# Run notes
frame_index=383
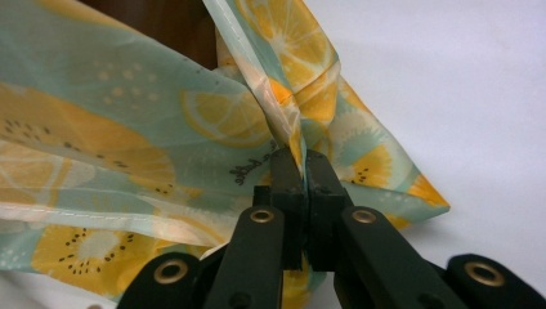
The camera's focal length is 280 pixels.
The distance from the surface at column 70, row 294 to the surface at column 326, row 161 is 14.5 cm.
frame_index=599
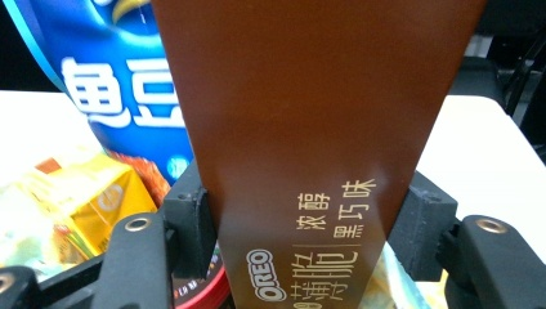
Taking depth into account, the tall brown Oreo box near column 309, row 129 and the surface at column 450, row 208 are 4.1 cm apart.
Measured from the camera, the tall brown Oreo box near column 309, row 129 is 6.2 cm away.
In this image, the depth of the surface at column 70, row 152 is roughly 17.8 cm.
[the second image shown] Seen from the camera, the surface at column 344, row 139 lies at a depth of 6.3 cm.
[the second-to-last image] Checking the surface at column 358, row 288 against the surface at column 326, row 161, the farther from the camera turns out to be the surface at column 326, row 161.
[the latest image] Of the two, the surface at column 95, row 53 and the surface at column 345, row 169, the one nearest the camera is the surface at column 345, row 169.
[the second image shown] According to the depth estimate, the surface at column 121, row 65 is 15.3 cm from the camera.
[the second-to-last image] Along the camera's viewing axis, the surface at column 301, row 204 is 7.8 cm out.
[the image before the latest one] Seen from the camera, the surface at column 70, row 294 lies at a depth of 14.0 cm.
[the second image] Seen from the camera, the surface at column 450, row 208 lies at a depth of 6.8 cm.
